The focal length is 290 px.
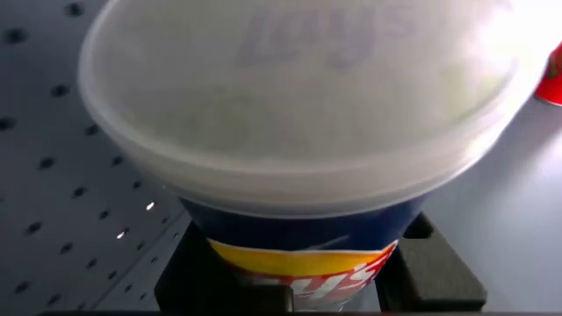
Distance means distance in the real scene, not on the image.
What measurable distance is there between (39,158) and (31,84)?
3.9cm

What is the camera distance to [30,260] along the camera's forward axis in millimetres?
164

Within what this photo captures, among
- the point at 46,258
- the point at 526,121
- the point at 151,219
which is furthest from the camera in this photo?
the point at 526,121

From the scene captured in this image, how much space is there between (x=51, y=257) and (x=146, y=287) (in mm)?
91

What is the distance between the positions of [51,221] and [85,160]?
4.0cm

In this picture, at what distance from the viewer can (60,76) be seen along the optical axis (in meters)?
0.145

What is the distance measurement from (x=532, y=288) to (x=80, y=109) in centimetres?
33.3

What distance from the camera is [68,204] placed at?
0.170 meters

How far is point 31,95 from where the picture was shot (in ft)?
0.452

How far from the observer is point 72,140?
0.525 ft

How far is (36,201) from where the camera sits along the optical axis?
156 millimetres

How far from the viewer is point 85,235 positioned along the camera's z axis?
18.6 cm

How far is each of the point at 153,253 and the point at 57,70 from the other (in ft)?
0.514

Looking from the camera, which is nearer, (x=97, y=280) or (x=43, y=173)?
(x=43, y=173)

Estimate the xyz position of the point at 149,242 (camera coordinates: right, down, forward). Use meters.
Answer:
(-0.106, 0.066, 0.233)

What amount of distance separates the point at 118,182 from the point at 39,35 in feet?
0.309

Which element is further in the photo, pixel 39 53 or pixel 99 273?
pixel 99 273

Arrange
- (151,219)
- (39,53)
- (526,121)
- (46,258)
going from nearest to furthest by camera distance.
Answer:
(39,53) → (46,258) → (151,219) → (526,121)

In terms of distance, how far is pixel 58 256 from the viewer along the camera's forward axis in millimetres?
176

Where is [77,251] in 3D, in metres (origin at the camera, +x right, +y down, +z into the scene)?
(-0.132, 0.059, 0.185)

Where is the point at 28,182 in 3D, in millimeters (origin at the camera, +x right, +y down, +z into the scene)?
(-132, 11, 150)

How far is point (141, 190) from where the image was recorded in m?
0.210

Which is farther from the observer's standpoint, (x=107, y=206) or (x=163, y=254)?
(x=163, y=254)
